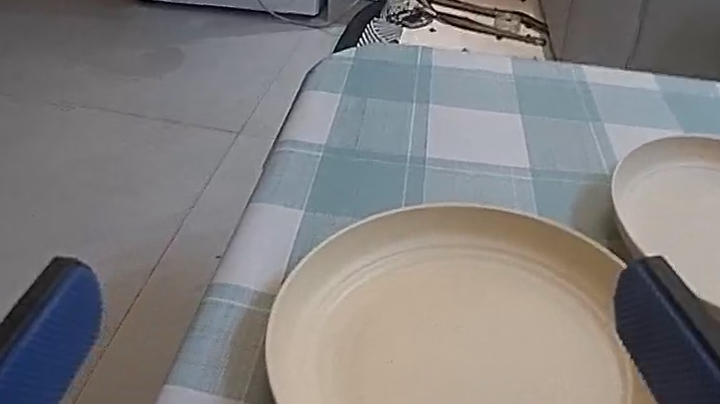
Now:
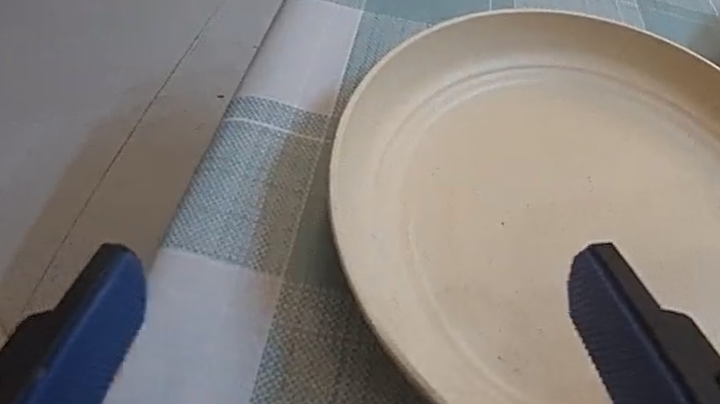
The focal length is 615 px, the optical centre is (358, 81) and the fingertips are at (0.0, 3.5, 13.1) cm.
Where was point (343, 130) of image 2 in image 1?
[276, 310]
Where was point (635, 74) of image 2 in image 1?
[507, 244]
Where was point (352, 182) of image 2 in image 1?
[283, 343]
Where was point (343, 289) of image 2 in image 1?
out of view
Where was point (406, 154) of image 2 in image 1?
[322, 319]
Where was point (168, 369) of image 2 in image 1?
out of view
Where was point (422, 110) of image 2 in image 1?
[337, 288]
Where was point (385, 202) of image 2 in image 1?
[306, 352]
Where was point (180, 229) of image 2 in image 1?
[175, 374]
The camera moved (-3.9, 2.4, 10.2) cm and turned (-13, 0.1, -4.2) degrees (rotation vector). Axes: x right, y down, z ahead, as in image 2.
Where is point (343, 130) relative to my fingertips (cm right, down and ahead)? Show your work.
In image 1: (276, 310)
Lens distortion: too large to triangulate
Estimated depth ~ 18.6 cm
Right of the camera = (x - centre x) * depth / focal length = (343 - 358) * 18.6 / 615 = -0.5 cm
Down from the camera = (y - centre y) * depth / focal length = (130 - 81) * 18.6 / 615 = 1.5 cm
Offset = (right, down, depth) - fingertips = (-0.5, 1.5, 18.6) - (0.0, 3.5, 13.1) = (-0.5, -2.0, 5.5) cm
Between the fingers? no
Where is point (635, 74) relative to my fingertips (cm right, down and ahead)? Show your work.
In image 1: (507, 244)
Lens distortion: too large to triangulate
Estimated depth ~ 24.9 cm
Right of the camera ~ 12.1 cm
Down from the camera ~ -0.3 cm
Offset = (right, down, depth) - fingertips = (12.1, -0.3, 24.9) - (0.0, 3.5, 13.1) = (12.1, -3.8, 11.8) cm
Between the fingers? no
